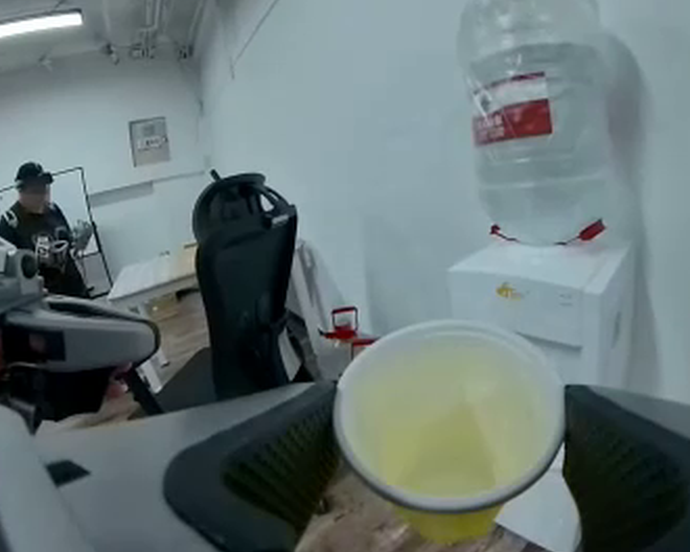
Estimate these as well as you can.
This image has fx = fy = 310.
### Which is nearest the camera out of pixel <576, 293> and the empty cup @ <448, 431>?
The empty cup @ <448, 431>

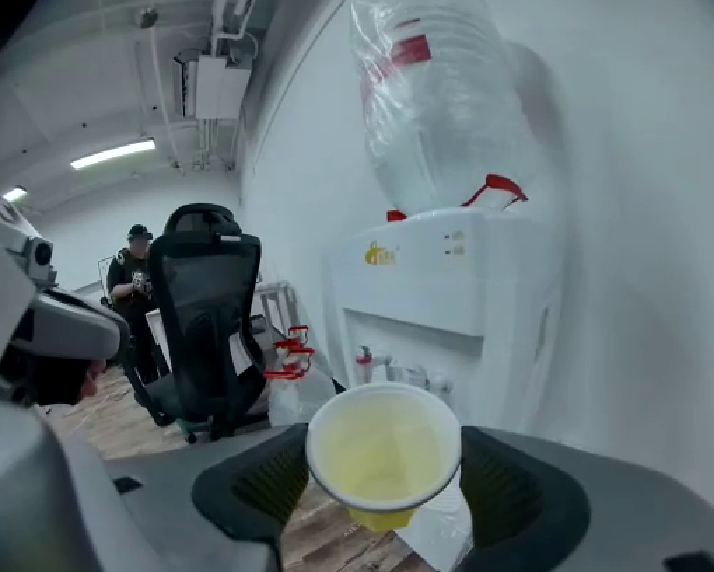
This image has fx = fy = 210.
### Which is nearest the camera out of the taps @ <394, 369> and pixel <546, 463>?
Pixel <546, 463>

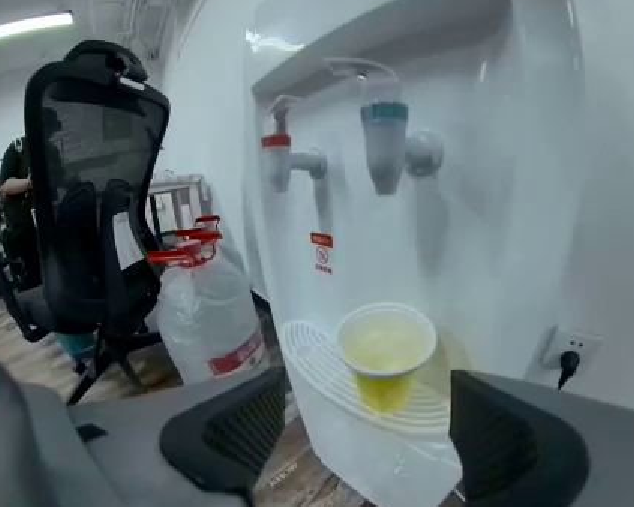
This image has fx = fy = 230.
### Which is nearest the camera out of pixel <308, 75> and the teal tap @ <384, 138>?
The teal tap @ <384, 138>

